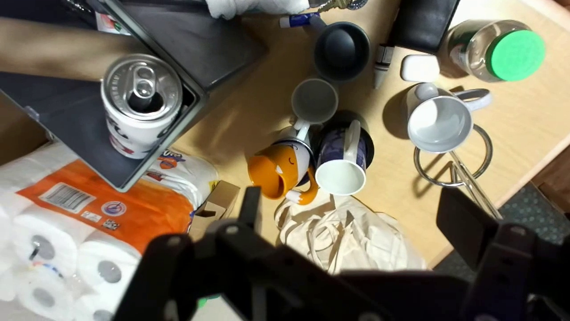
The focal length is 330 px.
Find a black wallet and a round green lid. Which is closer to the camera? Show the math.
Black wallet: pixel (422, 21), depth ≈ 51.3 cm
Round green lid: pixel (515, 52), depth ≈ 38.6 cm
Depths: 38.6 < 51.3
Closer to the camera: round green lid
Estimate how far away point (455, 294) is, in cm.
8.7
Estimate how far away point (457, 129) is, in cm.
49.9
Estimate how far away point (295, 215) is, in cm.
71.1
